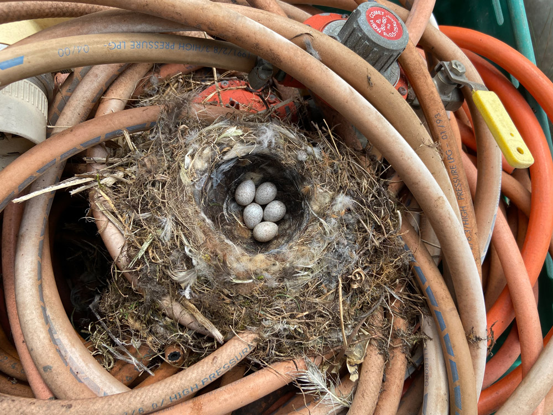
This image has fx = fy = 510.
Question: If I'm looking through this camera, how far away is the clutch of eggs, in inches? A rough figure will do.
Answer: Approx. 16 inches

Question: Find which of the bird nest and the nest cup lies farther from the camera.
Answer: The nest cup

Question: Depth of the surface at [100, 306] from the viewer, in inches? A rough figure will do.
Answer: Approx. 13 inches

